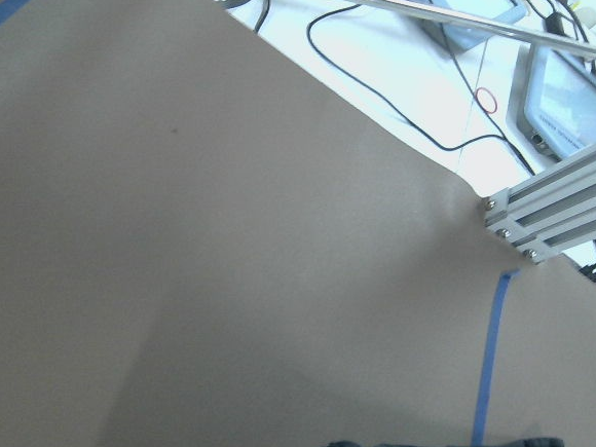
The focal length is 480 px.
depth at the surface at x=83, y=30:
30.3 centimeters
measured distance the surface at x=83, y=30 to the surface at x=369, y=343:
27.2 centimeters
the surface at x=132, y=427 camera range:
22.8 centimeters
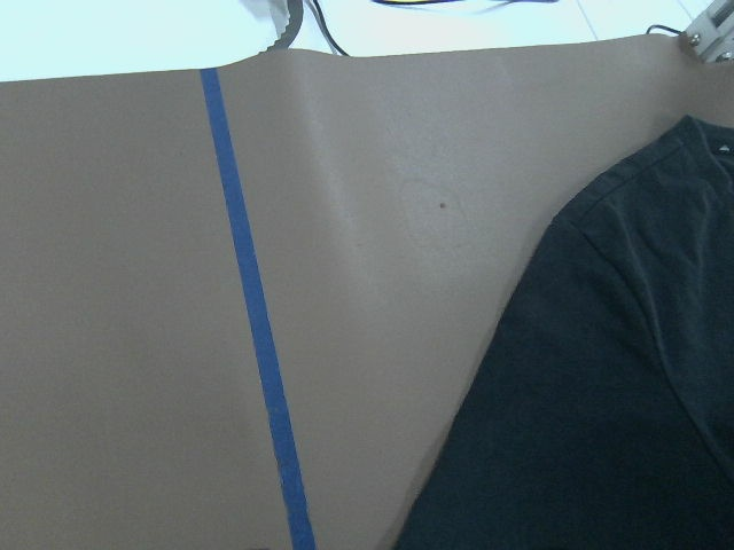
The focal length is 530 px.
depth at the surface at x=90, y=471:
23.7 centimeters
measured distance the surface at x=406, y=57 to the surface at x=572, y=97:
12.2 centimeters
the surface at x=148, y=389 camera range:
25.4 centimeters
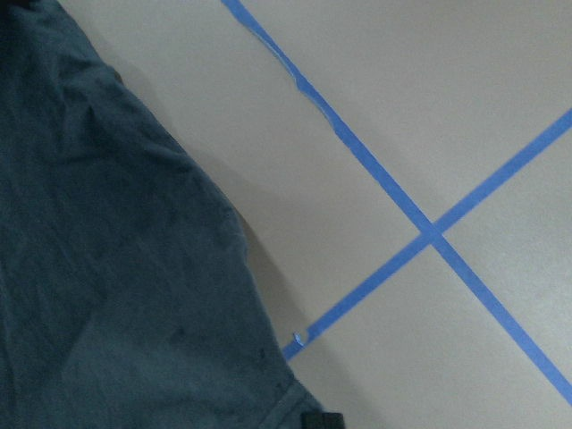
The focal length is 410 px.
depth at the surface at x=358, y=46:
29.2 centimeters
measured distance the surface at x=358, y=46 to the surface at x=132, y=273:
23.5 centimeters
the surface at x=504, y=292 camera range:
30.0 centimeters
